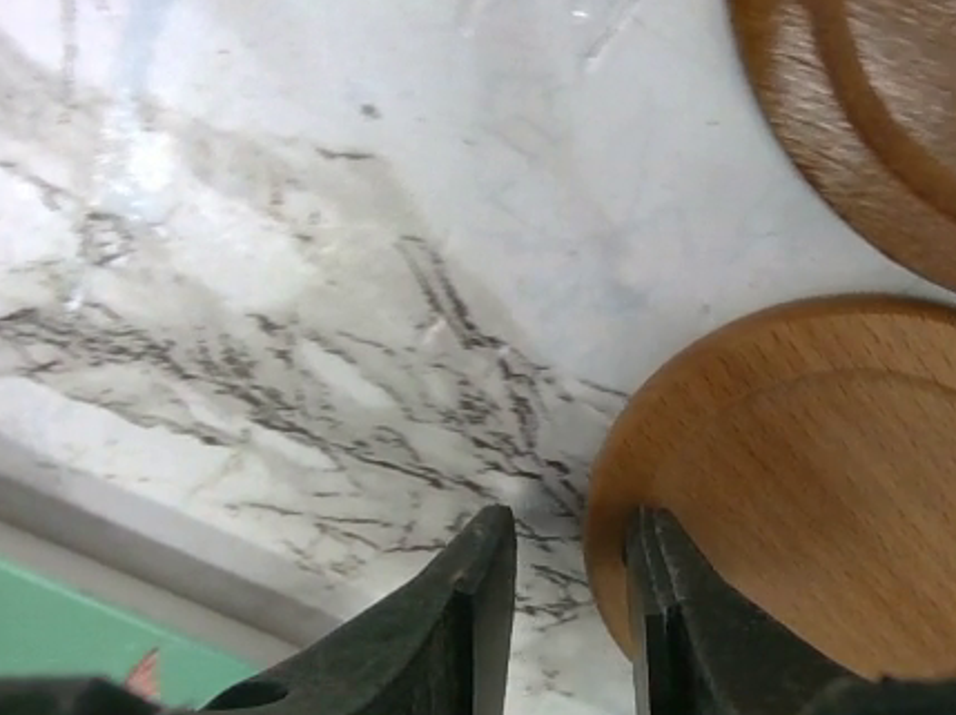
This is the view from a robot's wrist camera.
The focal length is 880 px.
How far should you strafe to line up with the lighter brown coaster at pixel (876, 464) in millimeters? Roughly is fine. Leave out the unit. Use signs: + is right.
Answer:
+51
